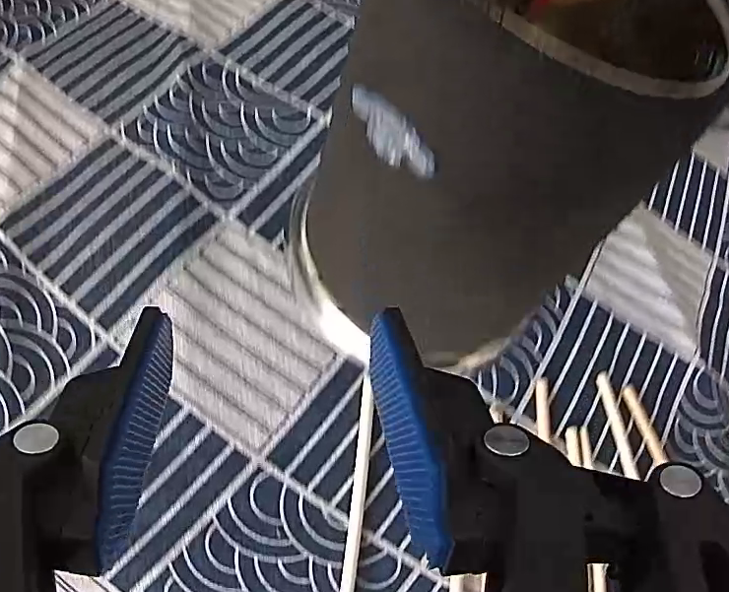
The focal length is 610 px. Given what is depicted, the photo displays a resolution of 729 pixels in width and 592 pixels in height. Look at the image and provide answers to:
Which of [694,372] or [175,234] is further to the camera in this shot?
[694,372]

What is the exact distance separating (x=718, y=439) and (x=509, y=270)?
0.185 metres

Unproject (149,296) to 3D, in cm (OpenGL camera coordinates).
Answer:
(-8.6, -0.2, -23.4)

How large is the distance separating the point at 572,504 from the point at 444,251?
10.7cm

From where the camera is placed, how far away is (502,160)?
5.29 inches

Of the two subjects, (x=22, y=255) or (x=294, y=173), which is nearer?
(x=22, y=255)

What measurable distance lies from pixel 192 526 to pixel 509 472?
158 mm

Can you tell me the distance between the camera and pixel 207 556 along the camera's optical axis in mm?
201

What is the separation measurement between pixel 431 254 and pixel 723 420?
0.681 feet

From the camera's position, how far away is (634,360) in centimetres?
27.2

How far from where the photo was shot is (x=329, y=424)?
0.761 feet

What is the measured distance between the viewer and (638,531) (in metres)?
0.076

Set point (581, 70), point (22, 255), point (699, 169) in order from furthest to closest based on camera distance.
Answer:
point (699, 169)
point (22, 255)
point (581, 70)

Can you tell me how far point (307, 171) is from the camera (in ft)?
0.906

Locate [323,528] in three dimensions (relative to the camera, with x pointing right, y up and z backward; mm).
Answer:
(-12, -87, -215)

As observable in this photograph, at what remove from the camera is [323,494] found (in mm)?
220

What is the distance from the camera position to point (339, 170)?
0.616ft

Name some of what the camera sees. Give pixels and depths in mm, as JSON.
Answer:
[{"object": "table", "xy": [33, 162], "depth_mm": 244}]
